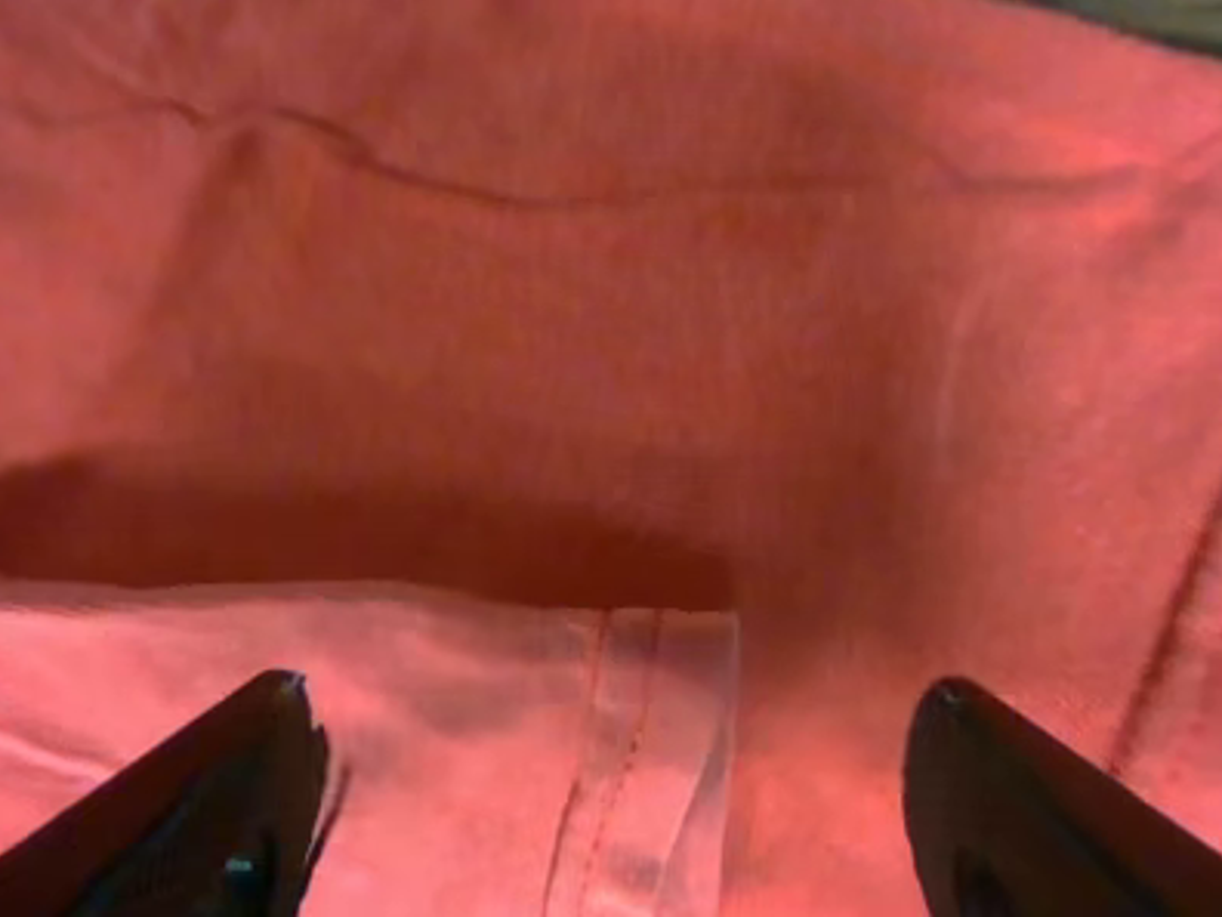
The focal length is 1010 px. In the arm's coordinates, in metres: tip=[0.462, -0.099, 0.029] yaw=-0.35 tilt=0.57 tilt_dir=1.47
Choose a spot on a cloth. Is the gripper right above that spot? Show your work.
Cloth: pixel (300, 205)
Where the gripper would land: (645, 672)
Offset right in the picture ≈ -0.050 m
Offset up in the picture ≈ 0.062 m
Picture right, in the arm's axes = (cos(yaw), sin(yaw)) = (cos(-0.35), sin(-0.35)) = (0.939, -0.343)
Picture up, in the arm's axes = (-sin(yaw), cos(yaw)) = (0.343, 0.939)
Move = offset right × picture right + offset up × picture up = -0.050 × (0.939, -0.343) + 0.062 × (0.343, 0.939) = (-0.026, 0.075) m
New position = tip + move = (0.462, -0.099) + (-0.026, 0.075) = (0.436, -0.024) m
Length of the move = √((-0.026)² + 0.075²) = 0.079 m
Lined up (within 0.02 m)? 0.079 ≥ 0.02, so no
